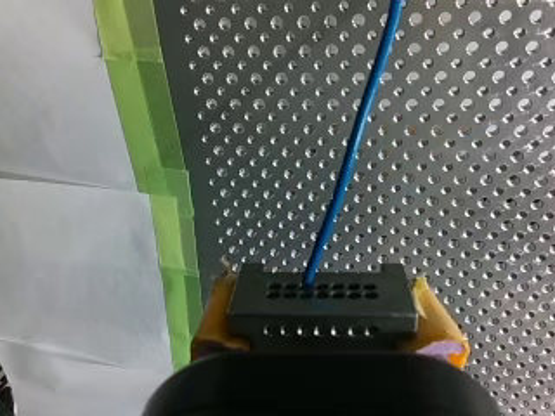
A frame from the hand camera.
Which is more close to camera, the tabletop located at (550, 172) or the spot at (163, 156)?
The tabletop located at (550, 172).
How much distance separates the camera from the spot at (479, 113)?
About 38.4 cm.
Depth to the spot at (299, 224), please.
About 46.6 cm.
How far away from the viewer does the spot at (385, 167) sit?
About 42.0 cm.
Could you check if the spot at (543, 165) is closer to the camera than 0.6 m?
Yes.
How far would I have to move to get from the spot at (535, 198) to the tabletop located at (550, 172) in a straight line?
About 2.4 cm.
